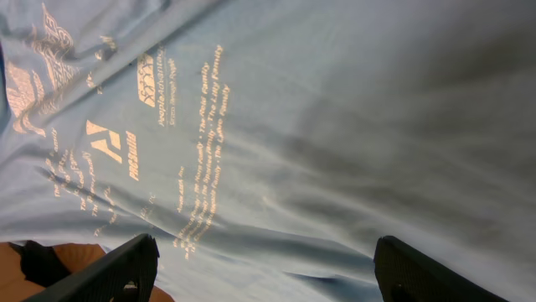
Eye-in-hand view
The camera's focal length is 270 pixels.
How far apart are the jaw tips and the T-shirt at 269,131? Tell me briefly.
90 mm, roughly.
